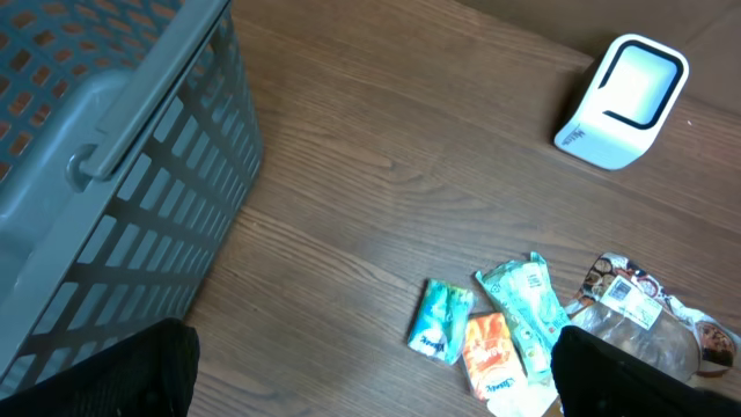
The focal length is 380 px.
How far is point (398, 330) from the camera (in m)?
0.41
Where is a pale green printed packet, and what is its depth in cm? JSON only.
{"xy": [438, 330], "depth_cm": 38.3}
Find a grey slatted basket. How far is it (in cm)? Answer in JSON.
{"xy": [132, 143], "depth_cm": 16.2}
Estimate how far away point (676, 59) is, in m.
0.40
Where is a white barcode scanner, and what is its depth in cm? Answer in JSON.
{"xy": [608, 133], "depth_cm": 41.1}
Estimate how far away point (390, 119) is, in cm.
46.9
